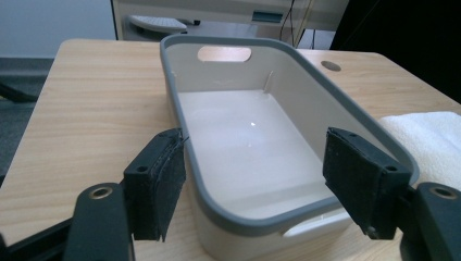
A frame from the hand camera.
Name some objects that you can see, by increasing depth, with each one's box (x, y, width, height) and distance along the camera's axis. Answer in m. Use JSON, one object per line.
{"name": "white towel", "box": [379, 112, 82, 78], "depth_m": 0.296}
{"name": "white plastic bin", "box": [161, 36, 257, 224], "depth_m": 0.353}
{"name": "white keyboard", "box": [128, 15, 59, 19], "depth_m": 1.740}

